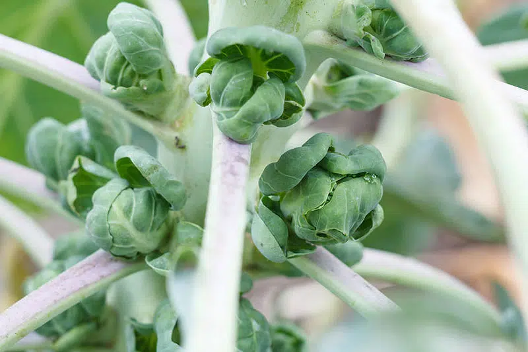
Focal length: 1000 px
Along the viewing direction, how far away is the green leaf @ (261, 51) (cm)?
28.4 centimetres
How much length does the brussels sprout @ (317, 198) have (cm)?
4.6 centimetres
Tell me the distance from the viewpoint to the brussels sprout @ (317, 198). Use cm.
29.8 centimetres
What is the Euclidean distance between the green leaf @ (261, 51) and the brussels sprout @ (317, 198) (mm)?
47 millimetres
